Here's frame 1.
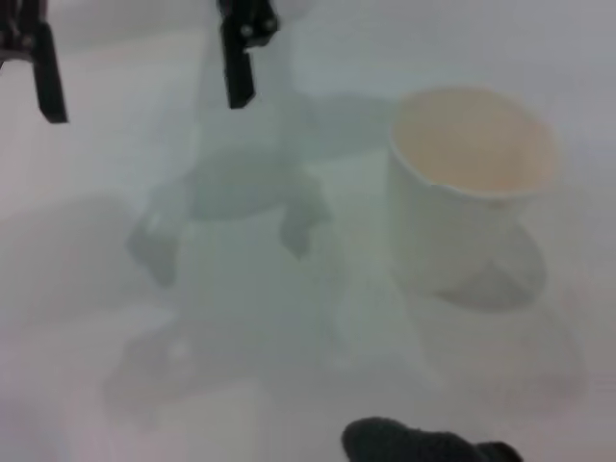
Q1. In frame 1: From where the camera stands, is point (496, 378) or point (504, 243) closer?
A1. point (496, 378)

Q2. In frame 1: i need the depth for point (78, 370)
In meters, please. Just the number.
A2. 0.264

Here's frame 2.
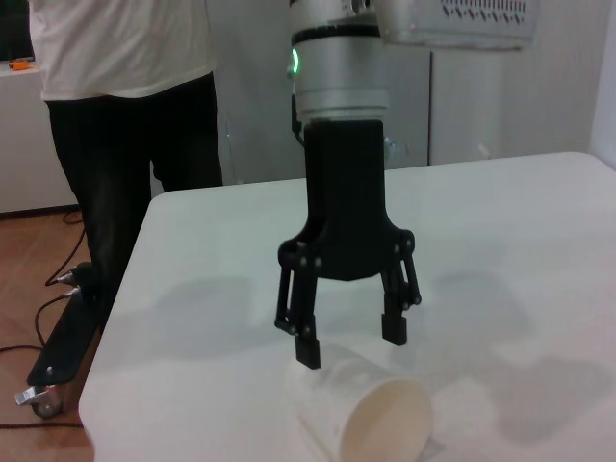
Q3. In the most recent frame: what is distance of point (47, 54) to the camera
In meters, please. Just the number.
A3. 0.992

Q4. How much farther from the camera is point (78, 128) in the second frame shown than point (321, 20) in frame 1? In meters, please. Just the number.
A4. 0.657

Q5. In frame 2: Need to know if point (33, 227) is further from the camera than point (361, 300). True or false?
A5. True.

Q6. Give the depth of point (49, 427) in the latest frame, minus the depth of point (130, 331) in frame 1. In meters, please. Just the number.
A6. 1.153

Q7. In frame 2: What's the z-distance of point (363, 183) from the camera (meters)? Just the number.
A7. 0.314

